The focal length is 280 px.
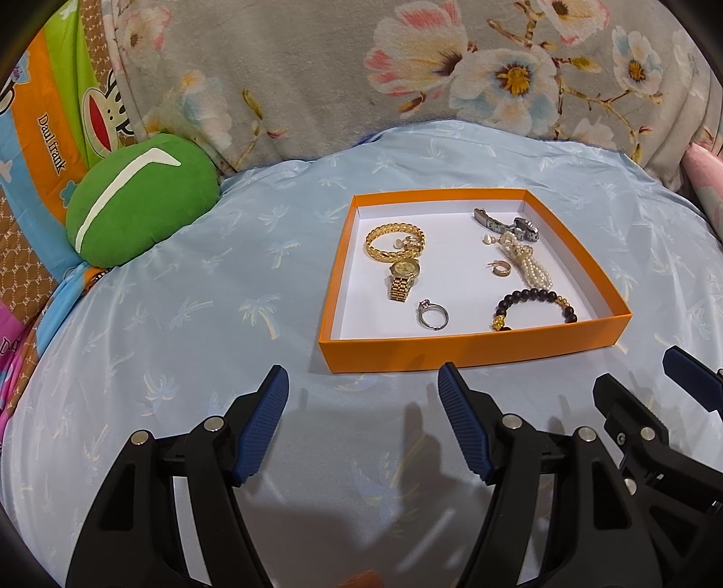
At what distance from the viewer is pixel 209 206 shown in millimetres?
454

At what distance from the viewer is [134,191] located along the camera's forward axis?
35.6cm

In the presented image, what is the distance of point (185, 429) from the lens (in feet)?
0.458

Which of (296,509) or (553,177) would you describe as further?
(553,177)

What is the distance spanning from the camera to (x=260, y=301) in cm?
22.8

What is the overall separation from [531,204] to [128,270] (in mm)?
586

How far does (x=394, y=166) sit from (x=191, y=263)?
1.059 ft

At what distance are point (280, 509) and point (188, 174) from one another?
0.550 m

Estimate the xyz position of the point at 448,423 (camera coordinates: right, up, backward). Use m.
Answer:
(0.046, -0.068, -0.129)

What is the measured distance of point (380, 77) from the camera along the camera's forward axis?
364 mm

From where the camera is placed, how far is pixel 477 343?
0.449ft

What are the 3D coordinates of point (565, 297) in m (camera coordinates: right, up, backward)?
(0.162, -0.003, -0.178)

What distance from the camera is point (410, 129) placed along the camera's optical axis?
42.1cm

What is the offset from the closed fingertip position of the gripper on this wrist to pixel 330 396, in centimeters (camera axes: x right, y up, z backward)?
(-1.8, -2.5, -2.2)

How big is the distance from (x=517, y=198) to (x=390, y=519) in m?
0.325

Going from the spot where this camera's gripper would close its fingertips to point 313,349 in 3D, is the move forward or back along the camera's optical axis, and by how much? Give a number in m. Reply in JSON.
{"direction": "forward", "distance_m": 0.051}

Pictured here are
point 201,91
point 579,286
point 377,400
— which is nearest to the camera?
point 377,400

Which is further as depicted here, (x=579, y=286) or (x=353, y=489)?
(x=579, y=286)

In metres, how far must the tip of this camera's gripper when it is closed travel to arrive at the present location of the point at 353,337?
0.055

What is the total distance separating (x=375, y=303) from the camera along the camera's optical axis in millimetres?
207

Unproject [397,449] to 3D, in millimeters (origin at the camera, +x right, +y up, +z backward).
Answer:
(18, -79, -123)

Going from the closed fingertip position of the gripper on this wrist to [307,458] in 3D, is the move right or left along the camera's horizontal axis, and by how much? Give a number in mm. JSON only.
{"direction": "left", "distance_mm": 28}

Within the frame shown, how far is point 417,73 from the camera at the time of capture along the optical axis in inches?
13.75

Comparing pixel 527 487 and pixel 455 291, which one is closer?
pixel 527 487

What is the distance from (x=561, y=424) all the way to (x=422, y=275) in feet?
0.508

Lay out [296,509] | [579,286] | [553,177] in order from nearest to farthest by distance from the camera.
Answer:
[296,509] → [579,286] → [553,177]

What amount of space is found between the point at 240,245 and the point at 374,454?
11.12 inches
